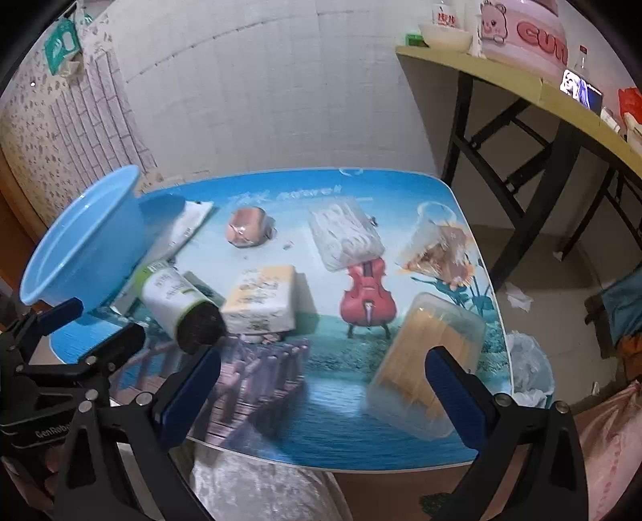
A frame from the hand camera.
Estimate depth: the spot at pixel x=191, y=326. About 156 mm.
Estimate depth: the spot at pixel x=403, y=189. About 302 mm.
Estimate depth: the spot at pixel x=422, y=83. About 504 mm.
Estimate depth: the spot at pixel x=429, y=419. About 136 mm.
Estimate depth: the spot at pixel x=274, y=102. About 601 mm.
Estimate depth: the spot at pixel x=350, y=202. About 250 mm.
